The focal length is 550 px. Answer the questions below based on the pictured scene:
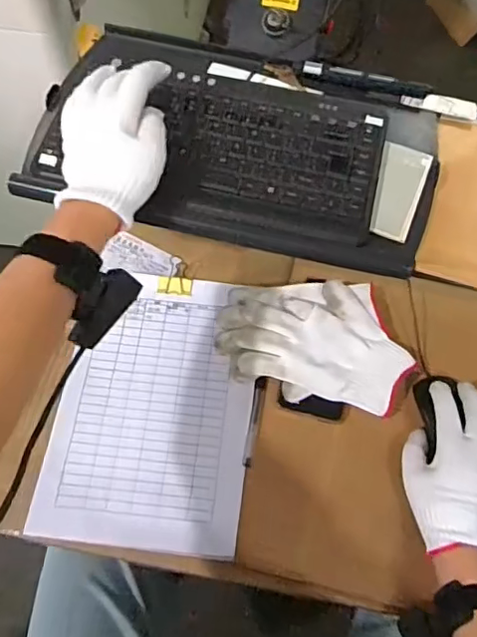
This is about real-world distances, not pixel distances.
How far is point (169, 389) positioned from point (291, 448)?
15.0 cm

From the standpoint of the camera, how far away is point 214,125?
20.39 inches

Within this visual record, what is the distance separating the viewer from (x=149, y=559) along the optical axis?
58.4 centimetres

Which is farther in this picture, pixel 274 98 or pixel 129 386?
pixel 129 386

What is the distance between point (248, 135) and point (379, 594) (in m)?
0.451

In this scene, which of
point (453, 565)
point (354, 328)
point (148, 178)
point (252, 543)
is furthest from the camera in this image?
point (354, 328)

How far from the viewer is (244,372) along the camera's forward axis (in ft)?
2.054

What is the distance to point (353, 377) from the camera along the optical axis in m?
0.602

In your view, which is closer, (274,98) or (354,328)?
(274,98)

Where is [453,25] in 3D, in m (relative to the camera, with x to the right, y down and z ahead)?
(0.683, -0.929, 1.652)

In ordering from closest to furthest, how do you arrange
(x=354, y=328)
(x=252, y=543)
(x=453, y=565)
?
(x=453, y=565), (x=252, y=543), (x=354, y=328)

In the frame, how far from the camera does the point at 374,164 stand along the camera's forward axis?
505 mm

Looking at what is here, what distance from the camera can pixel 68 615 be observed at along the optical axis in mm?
656

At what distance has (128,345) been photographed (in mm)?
654

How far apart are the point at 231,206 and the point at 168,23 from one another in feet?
3.554

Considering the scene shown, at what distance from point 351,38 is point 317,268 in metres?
0.287

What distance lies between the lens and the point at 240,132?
1.695ft

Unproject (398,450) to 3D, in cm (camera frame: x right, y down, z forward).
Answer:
(17.0, 13.8, 58.7)

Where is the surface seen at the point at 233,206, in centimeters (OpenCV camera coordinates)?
(-0.4, -10.1, 49.3)

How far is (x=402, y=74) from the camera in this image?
6.029 feet

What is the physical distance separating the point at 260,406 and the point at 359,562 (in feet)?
0.596

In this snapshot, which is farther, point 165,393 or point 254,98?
point 165,393

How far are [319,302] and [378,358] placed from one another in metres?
0.093
